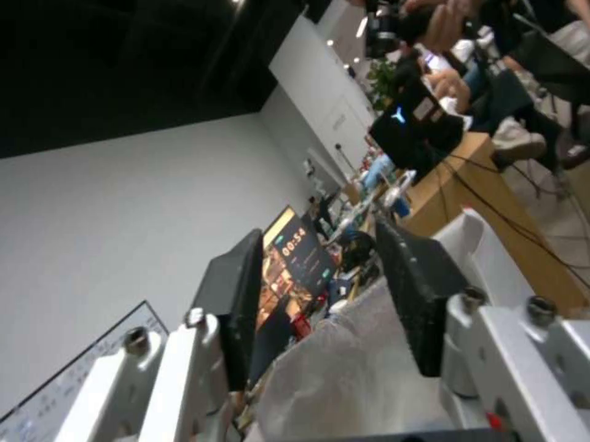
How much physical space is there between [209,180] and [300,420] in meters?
3.667

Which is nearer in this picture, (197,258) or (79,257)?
(79,257)

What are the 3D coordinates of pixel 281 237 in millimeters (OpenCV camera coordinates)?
(-63, 51, 1472)

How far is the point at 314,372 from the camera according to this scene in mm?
413

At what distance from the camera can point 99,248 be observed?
2.563 metres

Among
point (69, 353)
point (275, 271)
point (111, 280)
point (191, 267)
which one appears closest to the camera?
point (275, 271)

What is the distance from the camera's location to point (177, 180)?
3.478 metres

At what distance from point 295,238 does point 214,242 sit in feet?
7.343

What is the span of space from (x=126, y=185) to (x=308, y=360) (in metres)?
3.115

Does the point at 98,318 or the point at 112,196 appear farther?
the point at 112,196

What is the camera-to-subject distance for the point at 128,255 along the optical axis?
8.942 feet

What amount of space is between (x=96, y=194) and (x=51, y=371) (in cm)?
121.6

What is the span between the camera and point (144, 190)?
122.60 inches

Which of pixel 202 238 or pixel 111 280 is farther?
pixel 202 238

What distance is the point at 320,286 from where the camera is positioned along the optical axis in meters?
1.477

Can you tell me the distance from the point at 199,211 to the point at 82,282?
137.9cm

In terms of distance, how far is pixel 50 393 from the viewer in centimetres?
190.9

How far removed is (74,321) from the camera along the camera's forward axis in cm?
219.6

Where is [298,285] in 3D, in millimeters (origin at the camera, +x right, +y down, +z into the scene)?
(18, 225, 1455)

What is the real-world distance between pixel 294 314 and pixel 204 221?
2.364m

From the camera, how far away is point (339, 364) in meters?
0.394

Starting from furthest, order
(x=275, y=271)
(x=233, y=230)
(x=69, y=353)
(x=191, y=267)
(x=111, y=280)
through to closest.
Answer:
(x=233, y=230)
(x=191, y=267)
(x=111, y=280)
(x=69, y=353)
(x=275, y=271)

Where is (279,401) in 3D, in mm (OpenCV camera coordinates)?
(-20, 183, 410)
